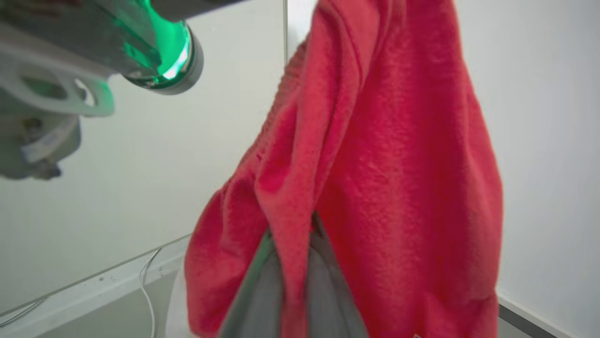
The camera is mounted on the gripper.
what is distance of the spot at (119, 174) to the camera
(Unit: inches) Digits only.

20.1

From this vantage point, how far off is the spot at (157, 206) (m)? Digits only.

0.600

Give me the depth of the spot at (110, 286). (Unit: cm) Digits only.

55.0

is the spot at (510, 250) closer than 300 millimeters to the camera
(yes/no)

No

